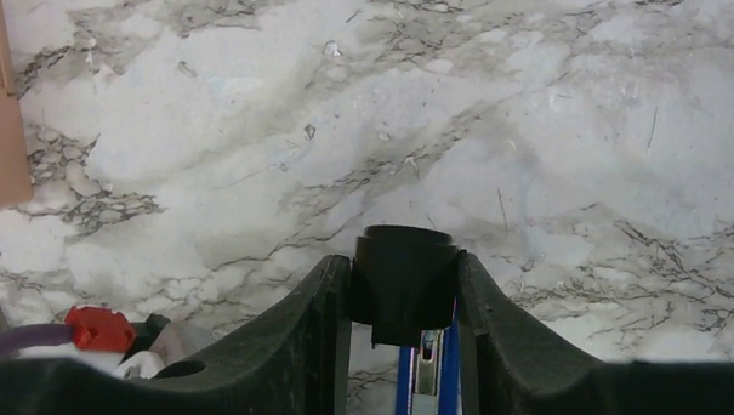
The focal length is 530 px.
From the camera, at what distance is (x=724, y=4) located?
0.226 m

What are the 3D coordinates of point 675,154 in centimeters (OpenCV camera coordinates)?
(15.2, -2.6, 24.4)

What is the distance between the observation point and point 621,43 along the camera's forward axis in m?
0.241

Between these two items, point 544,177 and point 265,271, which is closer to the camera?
point 544,177

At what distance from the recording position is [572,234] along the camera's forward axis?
26.4cm

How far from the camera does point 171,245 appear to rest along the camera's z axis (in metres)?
0.326

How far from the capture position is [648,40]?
23.8cm

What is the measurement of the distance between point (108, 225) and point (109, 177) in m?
0.029

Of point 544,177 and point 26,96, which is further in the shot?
point 26,96

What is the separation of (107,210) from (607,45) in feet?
0.977

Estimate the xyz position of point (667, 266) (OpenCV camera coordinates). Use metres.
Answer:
(0.154, 0.030, 0.254)

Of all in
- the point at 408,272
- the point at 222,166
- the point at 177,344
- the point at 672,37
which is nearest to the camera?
the point at 408,272

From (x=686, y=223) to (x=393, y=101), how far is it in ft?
0.529

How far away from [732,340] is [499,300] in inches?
8.90

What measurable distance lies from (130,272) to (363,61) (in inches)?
7.60

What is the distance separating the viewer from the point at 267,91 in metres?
0.293

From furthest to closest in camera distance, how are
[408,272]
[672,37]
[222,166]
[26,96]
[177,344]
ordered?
[26,96] → [222,166] → [672,37] → [177,344] → [408,272]

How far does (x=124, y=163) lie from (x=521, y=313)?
0.289 m

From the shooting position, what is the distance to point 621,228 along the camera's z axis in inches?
10.11

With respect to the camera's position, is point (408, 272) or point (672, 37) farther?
point (672, 37)

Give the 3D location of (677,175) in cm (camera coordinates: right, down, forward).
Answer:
(15.4, -1.6, 24.5)

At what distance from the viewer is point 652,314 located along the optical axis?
261 mm

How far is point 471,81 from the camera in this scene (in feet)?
0.865
